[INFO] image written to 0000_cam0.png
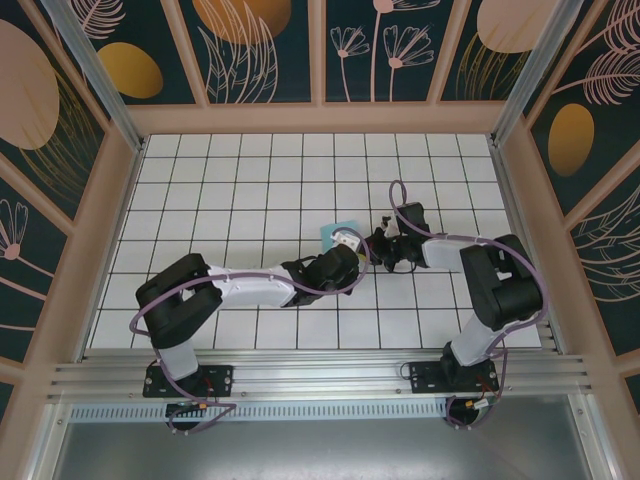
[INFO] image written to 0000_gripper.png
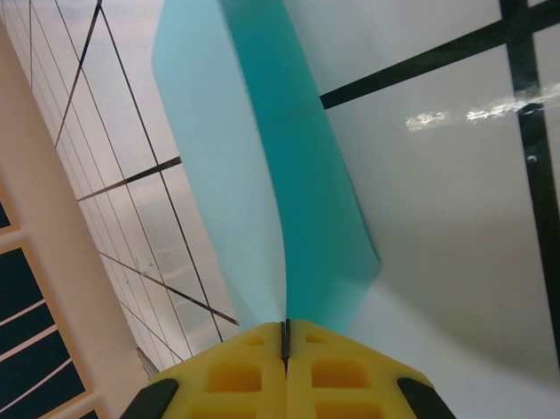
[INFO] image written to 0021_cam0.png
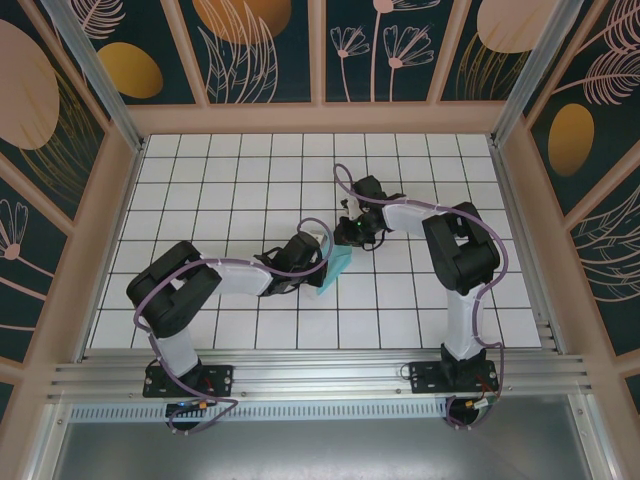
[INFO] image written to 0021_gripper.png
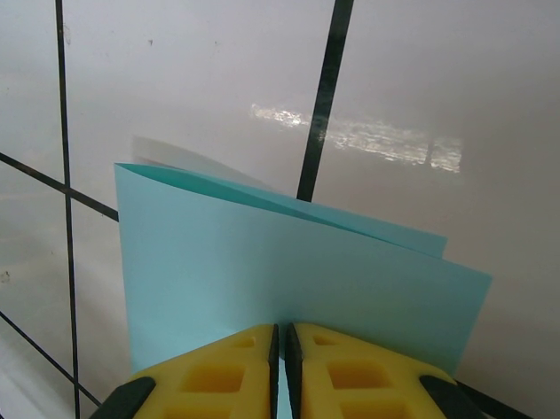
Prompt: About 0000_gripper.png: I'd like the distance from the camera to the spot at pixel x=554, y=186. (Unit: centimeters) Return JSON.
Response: {"estimate_cm": 6.1}

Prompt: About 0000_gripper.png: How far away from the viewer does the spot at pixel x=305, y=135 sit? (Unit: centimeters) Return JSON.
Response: {"estimate_cm": 10.0}

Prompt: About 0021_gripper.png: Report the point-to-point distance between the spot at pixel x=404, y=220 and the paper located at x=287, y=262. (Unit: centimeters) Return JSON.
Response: {"estimate_cm": 3.0}

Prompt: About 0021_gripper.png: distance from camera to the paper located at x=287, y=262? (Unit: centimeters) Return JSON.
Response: {"estimate_cm": 8.7}

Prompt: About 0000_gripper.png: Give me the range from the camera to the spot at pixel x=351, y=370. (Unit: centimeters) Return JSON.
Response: {"estimate_cm": 7.0}

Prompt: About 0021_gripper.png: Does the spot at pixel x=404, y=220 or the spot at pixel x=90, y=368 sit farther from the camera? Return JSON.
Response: {"estimate": "spot at pixel x=90, y=368"}

